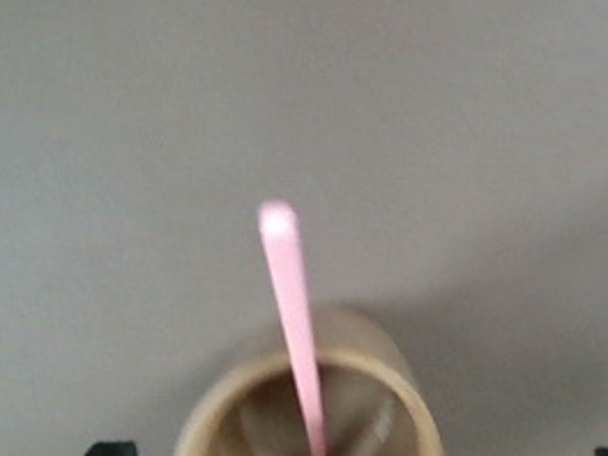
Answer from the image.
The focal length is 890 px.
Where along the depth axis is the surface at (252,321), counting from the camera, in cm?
The depth is 41.0 centimeters.

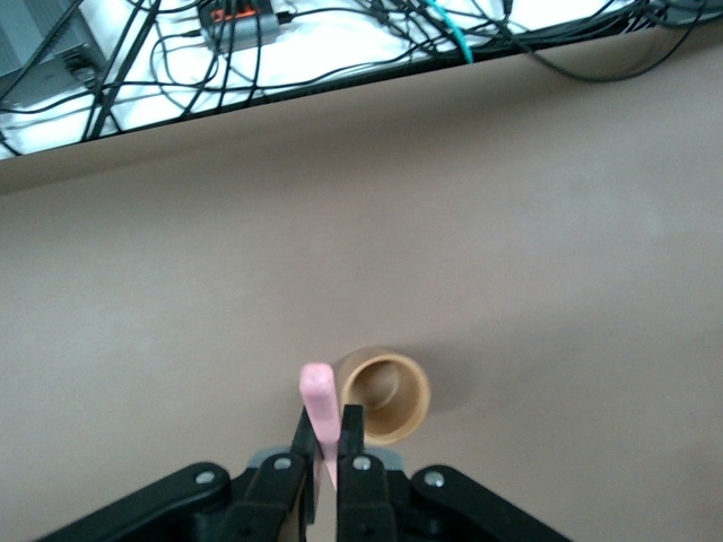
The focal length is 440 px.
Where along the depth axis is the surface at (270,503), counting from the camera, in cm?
The depth is 9.6 centimeters.

